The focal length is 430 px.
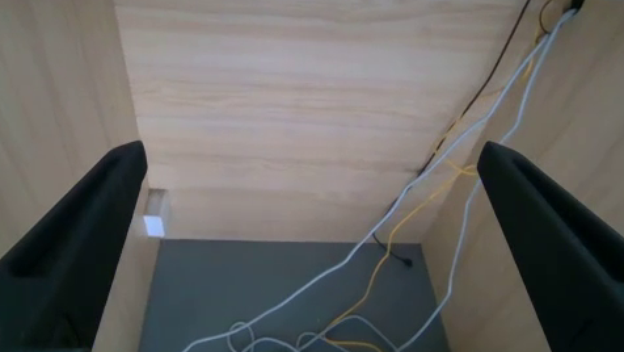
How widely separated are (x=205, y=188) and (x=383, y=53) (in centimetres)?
50.0

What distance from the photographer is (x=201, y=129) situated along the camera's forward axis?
0.86m

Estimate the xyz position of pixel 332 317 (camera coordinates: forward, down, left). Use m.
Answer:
(1.057, 0.346, -0.047)

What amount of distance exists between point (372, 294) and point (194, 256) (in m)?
0.46

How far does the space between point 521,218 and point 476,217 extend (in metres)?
0.90

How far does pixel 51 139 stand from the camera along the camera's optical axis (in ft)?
1.60

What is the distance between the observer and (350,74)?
81.0 cm

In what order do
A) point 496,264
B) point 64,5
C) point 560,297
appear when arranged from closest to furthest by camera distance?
point 560,297, point 64,5, point 496,264

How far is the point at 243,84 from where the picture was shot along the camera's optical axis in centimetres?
79.9

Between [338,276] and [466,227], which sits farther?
[338,276]

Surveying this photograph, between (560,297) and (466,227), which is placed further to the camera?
(466,227)

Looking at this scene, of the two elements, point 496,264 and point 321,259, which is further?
point 321,259

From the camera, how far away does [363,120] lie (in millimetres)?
894

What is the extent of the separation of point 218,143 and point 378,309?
0.57 metres

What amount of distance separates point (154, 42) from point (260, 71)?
189 millimetres

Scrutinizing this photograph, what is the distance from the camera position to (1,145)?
0.40 meters

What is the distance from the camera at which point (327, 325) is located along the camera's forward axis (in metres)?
1.04

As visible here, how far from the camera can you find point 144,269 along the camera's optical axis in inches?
37.94

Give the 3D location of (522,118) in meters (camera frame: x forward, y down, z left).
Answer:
(0.824, -0.104, -0.387)

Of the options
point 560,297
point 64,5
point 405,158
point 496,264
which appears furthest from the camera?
point 405,158

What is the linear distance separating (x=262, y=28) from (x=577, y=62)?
0.50 m

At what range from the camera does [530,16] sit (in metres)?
0.74

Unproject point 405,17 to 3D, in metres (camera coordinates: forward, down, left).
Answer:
(0.739, -0.264, -0.157)
